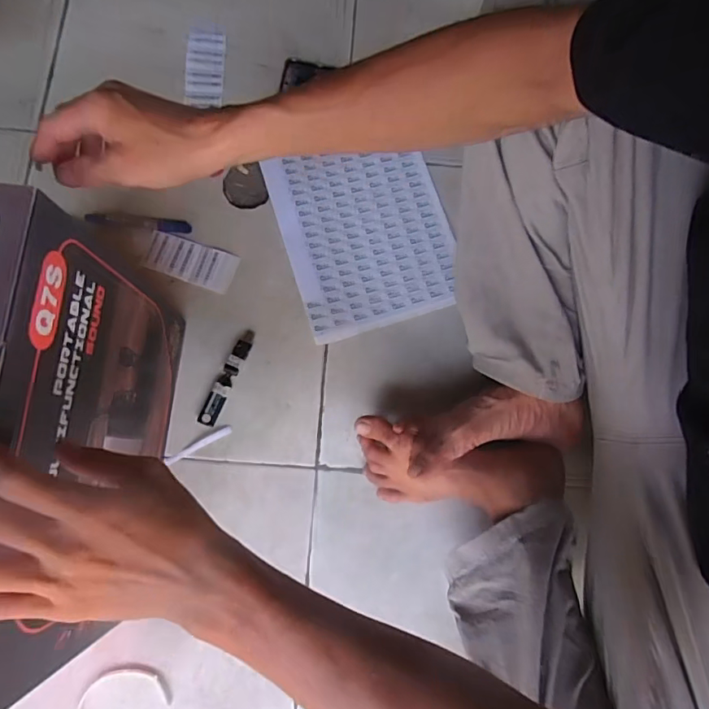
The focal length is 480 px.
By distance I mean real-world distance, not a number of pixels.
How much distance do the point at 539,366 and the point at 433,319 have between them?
154 millimetres

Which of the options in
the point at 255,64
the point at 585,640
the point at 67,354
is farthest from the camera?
the point at 255,64

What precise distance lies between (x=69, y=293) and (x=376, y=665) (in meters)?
0.314

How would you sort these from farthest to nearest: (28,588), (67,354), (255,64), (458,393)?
(255,64) → (458,393) → (67,354) → (28,588)

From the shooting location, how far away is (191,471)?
55.0cm

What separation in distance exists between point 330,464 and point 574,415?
0.897 ft

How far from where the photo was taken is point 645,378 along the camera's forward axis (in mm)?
393

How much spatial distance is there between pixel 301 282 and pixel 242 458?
223 mm

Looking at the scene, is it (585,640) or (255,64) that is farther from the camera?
(255,64)

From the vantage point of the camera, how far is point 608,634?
397 mm

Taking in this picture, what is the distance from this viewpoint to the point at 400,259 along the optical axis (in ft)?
1.999

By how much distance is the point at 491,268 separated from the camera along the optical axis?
1.564 ft

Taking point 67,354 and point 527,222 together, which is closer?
point 67,354

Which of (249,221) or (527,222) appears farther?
(249,221)

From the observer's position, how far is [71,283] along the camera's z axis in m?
0.342

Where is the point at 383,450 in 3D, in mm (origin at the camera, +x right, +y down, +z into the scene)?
(31, 104, 521)

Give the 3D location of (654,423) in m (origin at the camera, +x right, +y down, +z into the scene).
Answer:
(0.242, 0.055, 0.390)

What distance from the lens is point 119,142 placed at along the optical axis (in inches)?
13.44

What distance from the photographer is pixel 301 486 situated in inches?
21.79

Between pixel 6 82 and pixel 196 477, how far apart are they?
582 millimetres

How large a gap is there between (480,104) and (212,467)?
17.70 inches

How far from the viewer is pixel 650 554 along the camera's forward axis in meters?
0.383

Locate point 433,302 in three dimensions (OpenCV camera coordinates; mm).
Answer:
(98, -65, 599)
